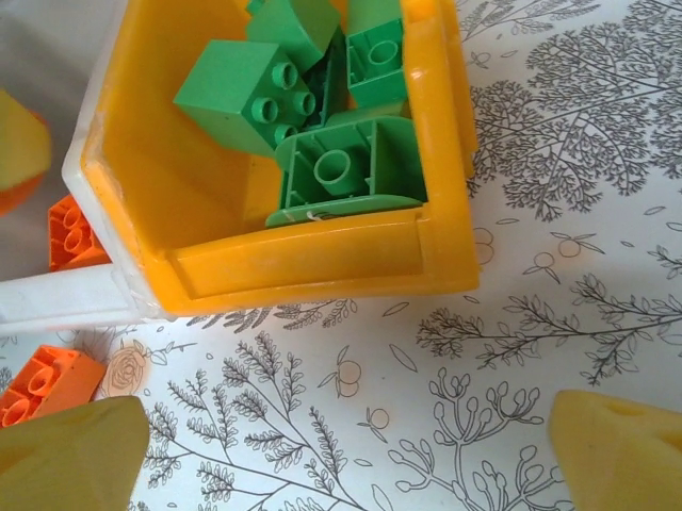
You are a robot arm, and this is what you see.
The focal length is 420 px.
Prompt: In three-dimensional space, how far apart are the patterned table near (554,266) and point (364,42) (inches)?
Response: 4.9 in

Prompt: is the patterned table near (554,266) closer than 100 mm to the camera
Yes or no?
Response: no

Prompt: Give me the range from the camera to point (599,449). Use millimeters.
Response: 78 mm

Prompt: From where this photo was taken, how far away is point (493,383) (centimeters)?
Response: 13.7 cm

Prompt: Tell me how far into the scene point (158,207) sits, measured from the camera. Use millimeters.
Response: 154 mm

